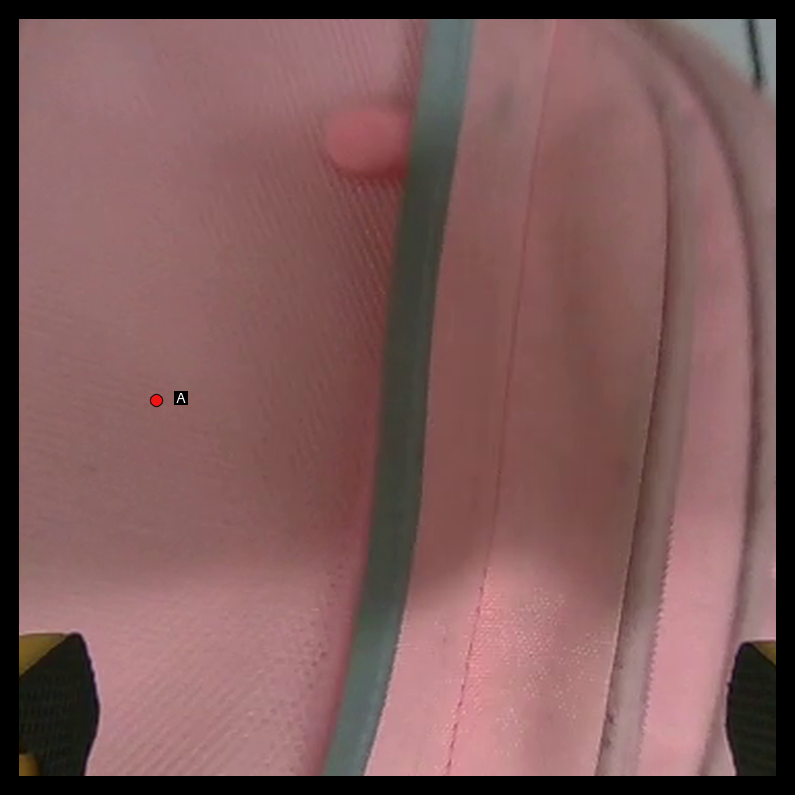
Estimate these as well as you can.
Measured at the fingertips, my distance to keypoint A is 8.7 cm.
